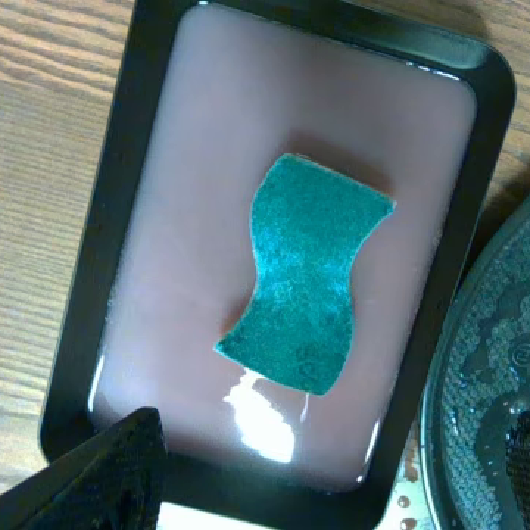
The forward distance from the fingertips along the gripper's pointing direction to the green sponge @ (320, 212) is 166 millimeters.
